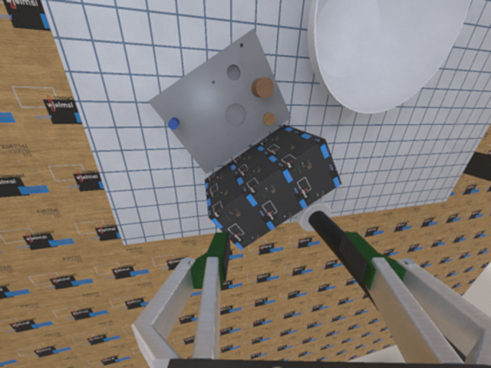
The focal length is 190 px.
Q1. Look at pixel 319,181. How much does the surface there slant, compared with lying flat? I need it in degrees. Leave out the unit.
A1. 0

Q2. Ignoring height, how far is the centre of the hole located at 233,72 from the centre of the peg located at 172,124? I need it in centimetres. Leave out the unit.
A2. 12.8

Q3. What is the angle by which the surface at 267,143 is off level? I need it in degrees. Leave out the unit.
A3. 90

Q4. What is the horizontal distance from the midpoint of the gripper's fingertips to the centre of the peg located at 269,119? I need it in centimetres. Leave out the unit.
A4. 9.4

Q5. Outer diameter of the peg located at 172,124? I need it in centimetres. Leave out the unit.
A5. 1.5

